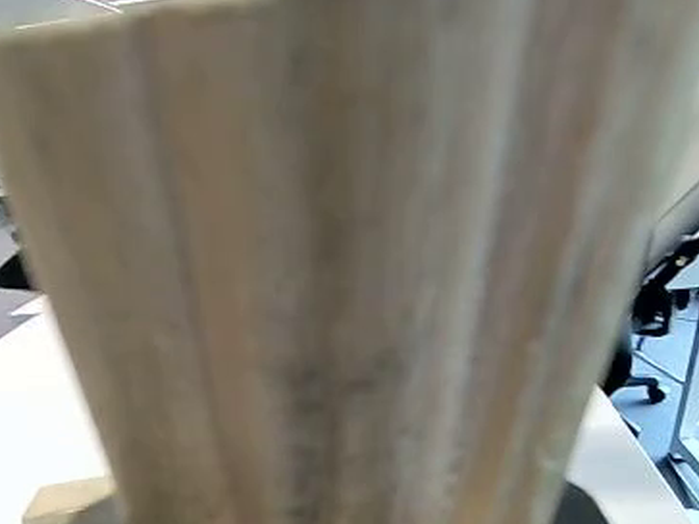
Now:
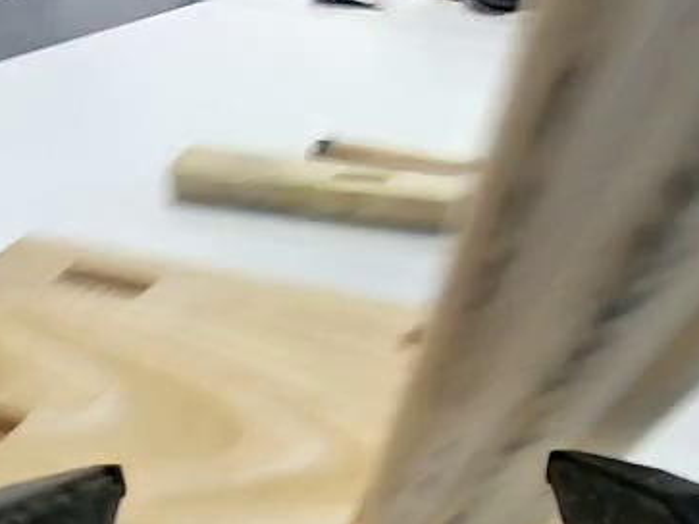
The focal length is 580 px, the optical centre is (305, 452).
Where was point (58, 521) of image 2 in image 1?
on the gripper
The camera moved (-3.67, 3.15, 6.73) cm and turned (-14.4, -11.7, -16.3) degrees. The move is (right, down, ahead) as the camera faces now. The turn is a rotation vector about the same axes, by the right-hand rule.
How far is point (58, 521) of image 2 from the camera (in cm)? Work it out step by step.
In image 1: it moves with the camera, so can't triangulate
Estimated depth ~ 7.7 cm
